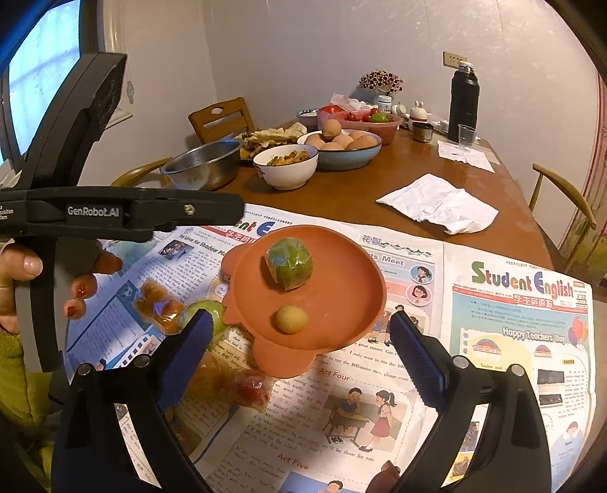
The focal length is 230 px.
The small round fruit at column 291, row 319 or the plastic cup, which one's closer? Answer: small round fruit
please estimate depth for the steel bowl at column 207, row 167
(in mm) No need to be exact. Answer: 378
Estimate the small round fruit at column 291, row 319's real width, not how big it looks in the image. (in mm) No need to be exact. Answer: 26
